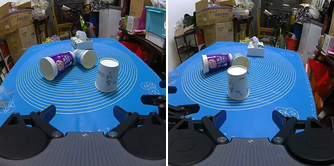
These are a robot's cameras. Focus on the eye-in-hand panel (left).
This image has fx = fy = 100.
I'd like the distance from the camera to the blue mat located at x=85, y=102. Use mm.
243 mm
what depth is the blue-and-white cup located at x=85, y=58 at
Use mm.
327 mm
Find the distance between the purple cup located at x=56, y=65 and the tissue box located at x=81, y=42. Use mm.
248 mm
